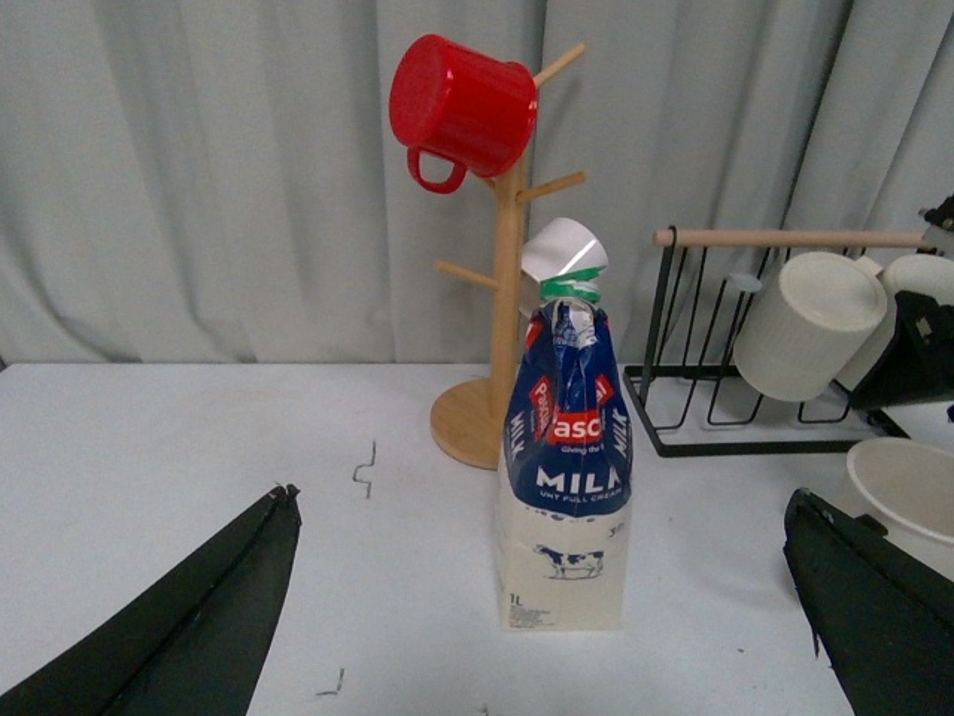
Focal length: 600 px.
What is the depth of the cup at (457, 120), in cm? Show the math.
Real span ≈ 8.9 cm
Opposite edges: (390, 97), (525, 144)
Apparent span = sqrt((525 - 390)^2 + (144 - 97)^2) = 143 px
Distance from the camera = focal length * real span / apparent span = 600 * 8.9 / 143 = 37.3 cm
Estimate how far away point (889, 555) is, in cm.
8.1
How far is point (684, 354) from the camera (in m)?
0.588
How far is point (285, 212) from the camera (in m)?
0.509
